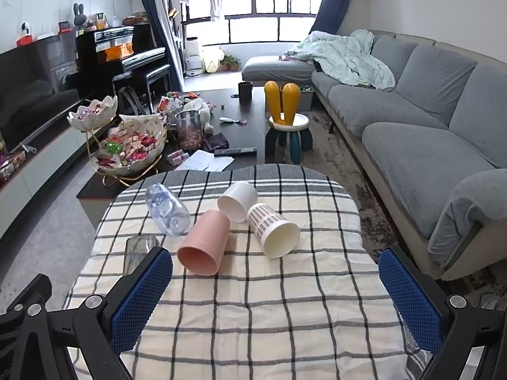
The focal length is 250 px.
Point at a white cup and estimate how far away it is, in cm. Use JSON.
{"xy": [241, 195], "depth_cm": 47.0}
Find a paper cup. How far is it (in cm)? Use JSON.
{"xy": [277, 234], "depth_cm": 39.9}
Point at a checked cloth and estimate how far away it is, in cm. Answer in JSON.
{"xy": [304, 336], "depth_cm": 30.2}
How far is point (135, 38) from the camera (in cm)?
256.7
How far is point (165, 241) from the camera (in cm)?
44.7
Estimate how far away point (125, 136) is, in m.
0.82
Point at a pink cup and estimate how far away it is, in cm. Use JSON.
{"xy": [203, 259], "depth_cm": 39.1}
